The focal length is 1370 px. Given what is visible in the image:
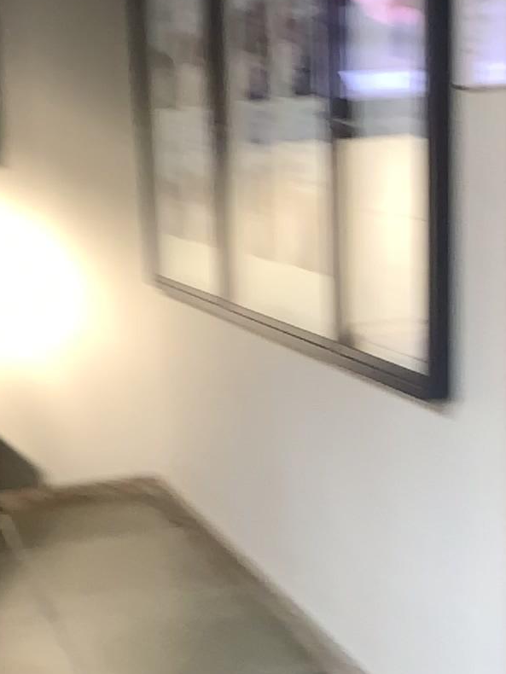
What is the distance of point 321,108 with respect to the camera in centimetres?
340

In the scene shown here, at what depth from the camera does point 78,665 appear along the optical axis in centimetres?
379

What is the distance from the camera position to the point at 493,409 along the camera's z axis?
2.73 meters

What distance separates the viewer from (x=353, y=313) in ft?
10.9

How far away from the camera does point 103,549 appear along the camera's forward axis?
4.77m

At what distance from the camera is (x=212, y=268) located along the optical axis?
446 cm

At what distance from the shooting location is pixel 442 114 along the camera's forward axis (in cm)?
283
